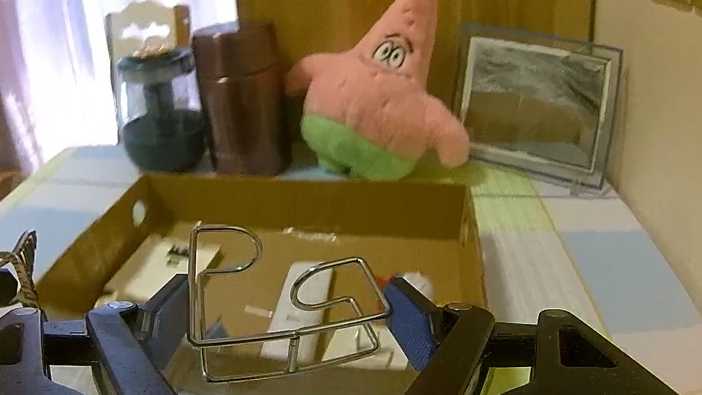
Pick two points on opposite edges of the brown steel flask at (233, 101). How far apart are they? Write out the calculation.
Actual size ≈ 10.1 cm
Edge pixels: (203, 106), (283, 93)
Size in pixels = √((283 - 203)² + (106 - 93)²) = 81 px
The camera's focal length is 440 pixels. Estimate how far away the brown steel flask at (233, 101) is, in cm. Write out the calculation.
Distance from the camera = focal length × actual size / size in pixels = 440 × 10.1 / 81 = 54.9 cm
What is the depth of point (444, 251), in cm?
40.4
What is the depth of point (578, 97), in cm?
44.7
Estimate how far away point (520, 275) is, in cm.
36.0
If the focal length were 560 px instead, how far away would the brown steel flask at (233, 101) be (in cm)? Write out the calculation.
Distance from the camera = focal length × actual size / size in pixels = 560 × 10.1 / 81 = 69.8 cm
